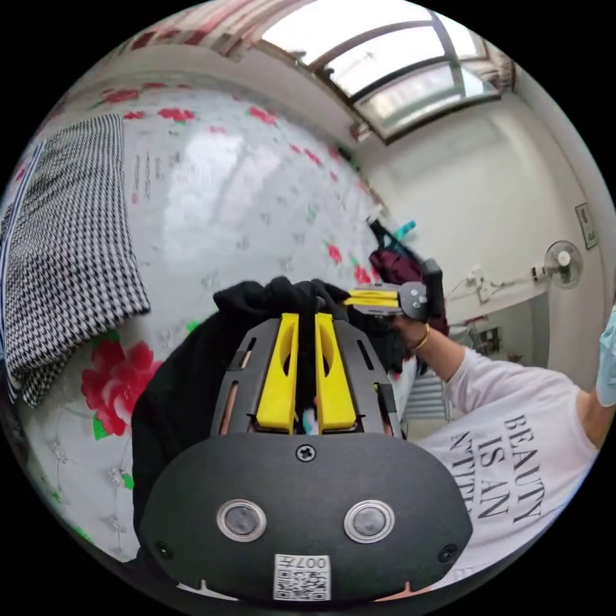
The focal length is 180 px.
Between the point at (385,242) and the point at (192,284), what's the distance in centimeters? 100.5cm
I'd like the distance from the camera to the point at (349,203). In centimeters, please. 89.4cm
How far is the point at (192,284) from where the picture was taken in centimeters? 25.3cm
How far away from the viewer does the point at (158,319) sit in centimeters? 20.3cm
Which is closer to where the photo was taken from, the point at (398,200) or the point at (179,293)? the point at (179,293)
